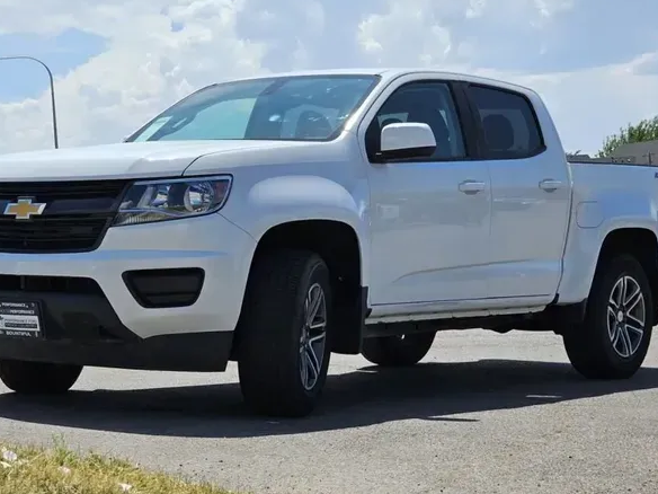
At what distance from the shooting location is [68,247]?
22.1ft

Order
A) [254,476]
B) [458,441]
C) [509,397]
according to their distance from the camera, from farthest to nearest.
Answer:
[509,397] → [458,441] → [254,476]

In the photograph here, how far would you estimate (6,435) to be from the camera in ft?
20.4

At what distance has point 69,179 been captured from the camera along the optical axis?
6.76m

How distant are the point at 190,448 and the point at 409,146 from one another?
7.48 ft

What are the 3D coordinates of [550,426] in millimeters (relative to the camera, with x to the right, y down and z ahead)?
(1148, 932, 7231)

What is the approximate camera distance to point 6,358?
7.07m

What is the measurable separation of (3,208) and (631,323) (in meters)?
4.84

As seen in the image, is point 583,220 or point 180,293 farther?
point 583,220

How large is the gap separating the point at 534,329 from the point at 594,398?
3.57ft

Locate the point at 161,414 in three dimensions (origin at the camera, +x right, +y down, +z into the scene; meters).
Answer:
(-0.87, 0.87, 7.22)

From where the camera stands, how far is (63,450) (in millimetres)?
5325

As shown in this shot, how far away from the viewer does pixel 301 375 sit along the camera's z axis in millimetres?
6967

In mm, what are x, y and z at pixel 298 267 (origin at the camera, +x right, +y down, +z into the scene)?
(-155, 104, 6965)

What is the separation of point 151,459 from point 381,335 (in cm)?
249

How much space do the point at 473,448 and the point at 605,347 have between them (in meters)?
3.30

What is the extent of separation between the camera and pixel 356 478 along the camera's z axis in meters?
5.61

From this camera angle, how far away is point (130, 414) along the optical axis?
23.5ft

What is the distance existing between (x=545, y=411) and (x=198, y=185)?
2486 mm

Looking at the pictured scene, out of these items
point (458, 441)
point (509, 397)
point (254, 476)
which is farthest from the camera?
point (509, 397)

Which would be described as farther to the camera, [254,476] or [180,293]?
[180,293]

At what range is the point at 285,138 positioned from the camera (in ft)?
24.9

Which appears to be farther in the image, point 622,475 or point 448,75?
point 448,75
